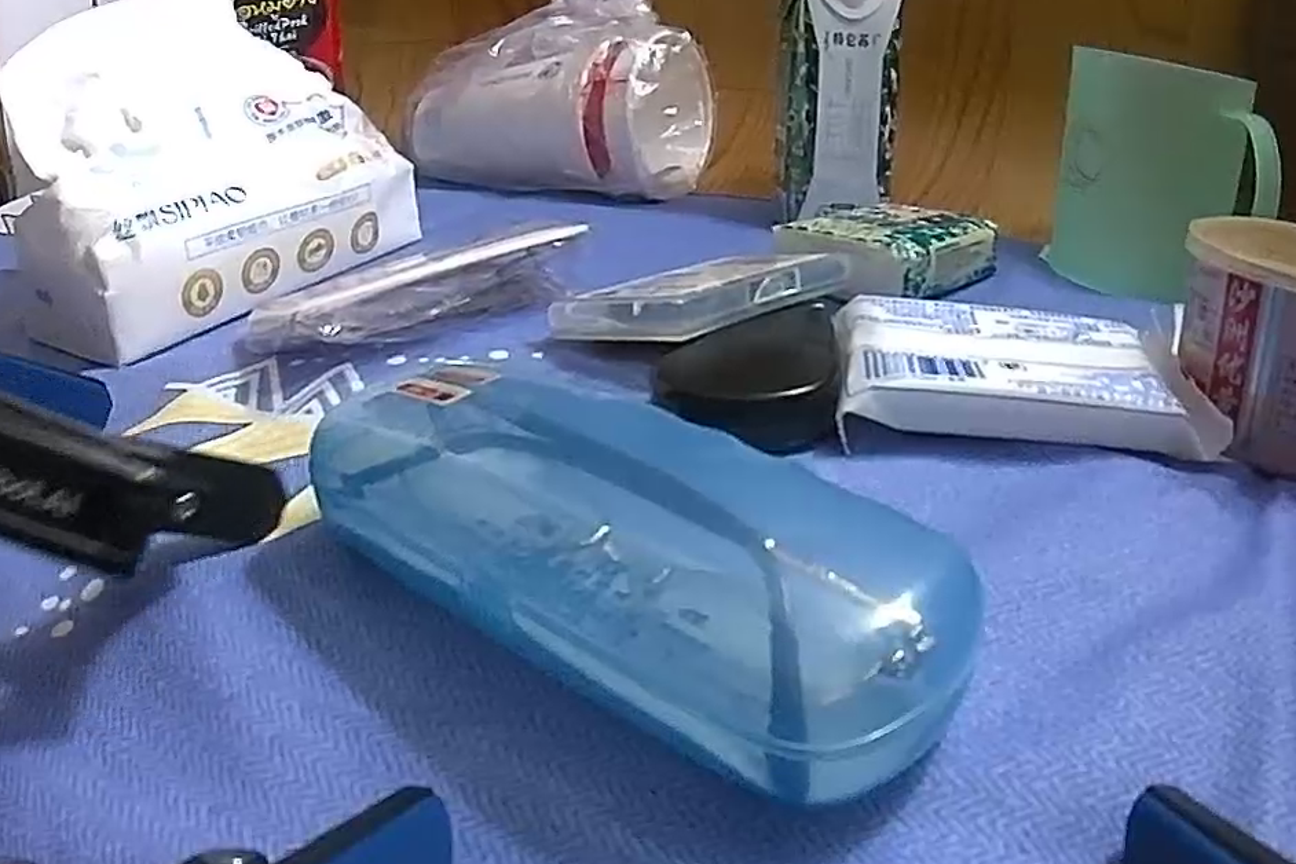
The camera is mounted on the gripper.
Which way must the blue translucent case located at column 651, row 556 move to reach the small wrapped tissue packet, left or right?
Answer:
right
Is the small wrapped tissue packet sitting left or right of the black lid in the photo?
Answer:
right
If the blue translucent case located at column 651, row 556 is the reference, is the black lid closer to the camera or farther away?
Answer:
farther
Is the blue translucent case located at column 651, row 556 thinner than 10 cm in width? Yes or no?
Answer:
yes
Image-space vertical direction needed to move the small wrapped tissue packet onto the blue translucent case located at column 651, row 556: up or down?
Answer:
down
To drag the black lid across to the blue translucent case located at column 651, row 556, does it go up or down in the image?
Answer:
down
